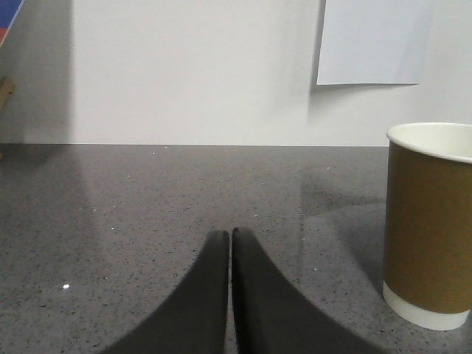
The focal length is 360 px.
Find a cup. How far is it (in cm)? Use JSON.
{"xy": [428, 220], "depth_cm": 23.1}
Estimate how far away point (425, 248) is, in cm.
23.9
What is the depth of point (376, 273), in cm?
31.7
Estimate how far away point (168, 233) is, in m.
0.381
